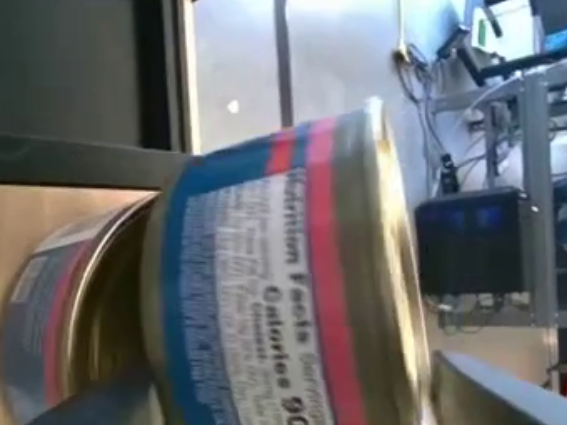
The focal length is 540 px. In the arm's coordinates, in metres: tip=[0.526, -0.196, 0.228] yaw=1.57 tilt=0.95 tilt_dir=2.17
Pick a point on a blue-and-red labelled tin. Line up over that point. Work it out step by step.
Blue-and-red labelled tin: at (286, 315)
Where the gripper would land: (303, 373)
Gap right in the picture ≈ -0.015 m
Gap up in the picture ≈ 0.011 m
Picture right, in the arm's axes = (cos(yaw), sin(yaw)) = (cos(1.57), sin(1.57)) = (0.001, 1.000)
Picture up, in the arm's axes = (-sin(yaw), cos(yaw)) = (-1.000, 0.001)
Move = gap right * picture right + gap up * picture up = -0.015 * (0.001, 1.000) + 0.011 * (-1.000, 0.001) = (-0.011, -0.015) m
Goal = tip + move = (0.526, -0.196) + (-0.011, -0.015) = (0.515, -0.211) m
Length of the move = sqrt((-0.011)^2 + (-0.015)^2) = 0.019 m
Lined up already (within 0.02 m)? 0.019 < 0.02, so yes
